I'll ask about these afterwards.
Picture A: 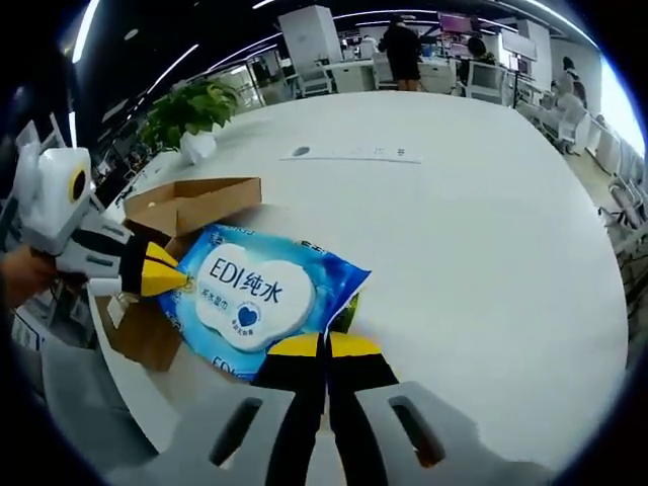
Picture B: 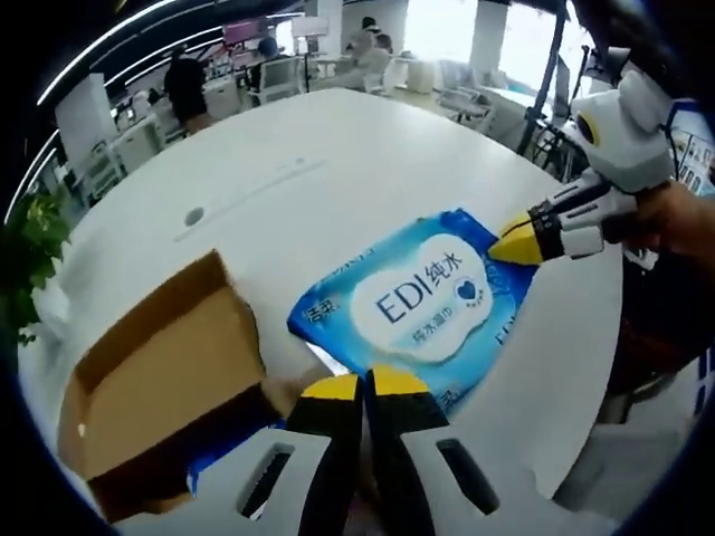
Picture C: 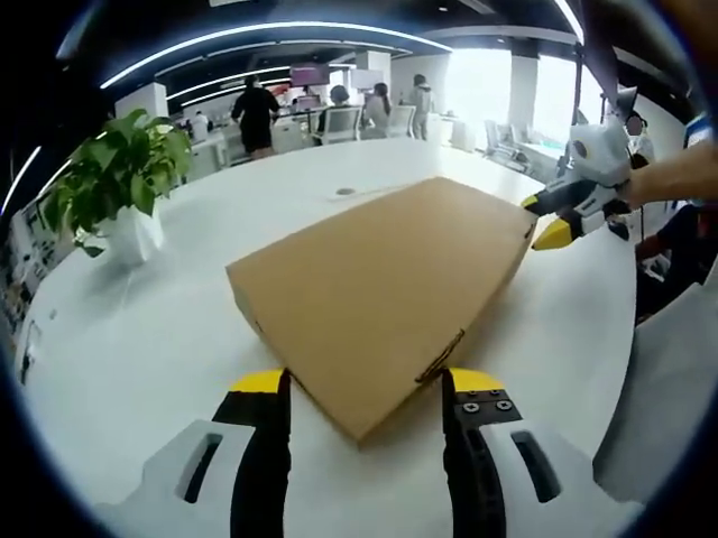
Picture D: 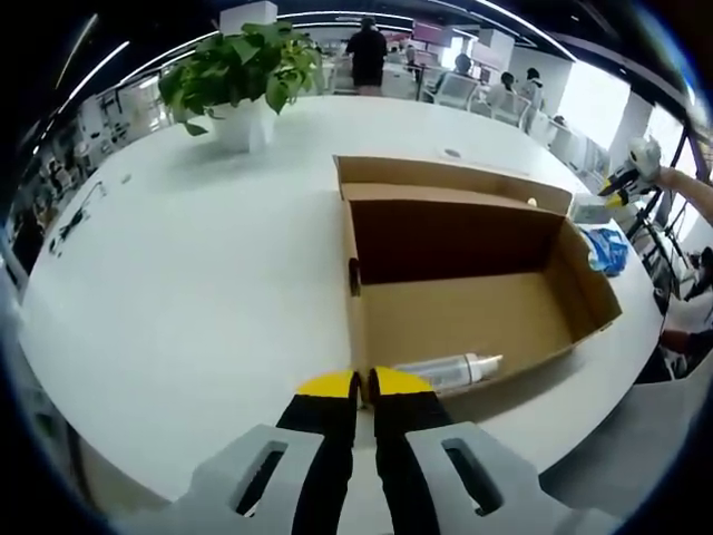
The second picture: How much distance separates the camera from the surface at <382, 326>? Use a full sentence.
Seen from the camera, the surface at <382, 326> lies at a depth of 134 mm.

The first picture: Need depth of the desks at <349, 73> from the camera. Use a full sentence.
The distance between the camera and the desks at <349, 73> comes out to 2234 mm.

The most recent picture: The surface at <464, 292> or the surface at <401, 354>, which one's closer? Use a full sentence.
Between the surface at <464, 292> and the surface at <401, 354>, the nearer to the camera turns out to be the surface at <401, 354>.

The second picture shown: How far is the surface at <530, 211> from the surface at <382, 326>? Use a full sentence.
In the real scene, the surface at <530, 211> and the surface at <382, 326> are separated by 158 mm, point to point.

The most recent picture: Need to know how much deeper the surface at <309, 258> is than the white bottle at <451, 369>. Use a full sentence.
Behind the white bottle at <451, 369>, at a greater camera distance, sits the surface at <309, 258>, by 98 mm.

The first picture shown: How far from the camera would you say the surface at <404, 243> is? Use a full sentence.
The z-distance from the camera to the surface at <404, 243> is 229 mm.

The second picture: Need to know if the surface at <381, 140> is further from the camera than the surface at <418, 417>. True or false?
True.

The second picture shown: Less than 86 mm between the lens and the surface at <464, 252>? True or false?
False.

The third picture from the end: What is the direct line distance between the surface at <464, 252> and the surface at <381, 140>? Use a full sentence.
The straight-line distance between the surface at <464, 252> and the surface at <381, 140> is 376 mm.

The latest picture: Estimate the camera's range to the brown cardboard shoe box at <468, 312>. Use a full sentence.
From the look of it, the brown cardboard shoe box at <468, 312> is 230 mm from the camera.

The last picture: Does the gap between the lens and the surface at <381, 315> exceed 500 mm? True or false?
False.

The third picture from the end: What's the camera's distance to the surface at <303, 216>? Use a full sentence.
The picture puts the surface at <303, 216> at a depth of 299 mm.

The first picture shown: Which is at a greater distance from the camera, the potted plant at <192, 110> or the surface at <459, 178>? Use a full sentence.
Between the potted plant at <192, 110> and the surface at <459, 178>, the greater distance from the camera belongs to the potted plant at <192, 110>.

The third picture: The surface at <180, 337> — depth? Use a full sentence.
The distance between the lens and the surface at <180, 337> is 206 mm.

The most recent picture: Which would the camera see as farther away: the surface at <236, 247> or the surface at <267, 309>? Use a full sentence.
Comparing the surface at <267, 309> and the surface at <236, 247>, the more distant object is the surface at <236, 247>.

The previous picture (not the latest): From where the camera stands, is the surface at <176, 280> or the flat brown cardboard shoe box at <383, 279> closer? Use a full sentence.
The surface at <176, 280> and the flat brown cardboard shoe box at <383, 279> differ in depth, and the closer of them is the flat brown cardboard shoe box at <383, 279>.

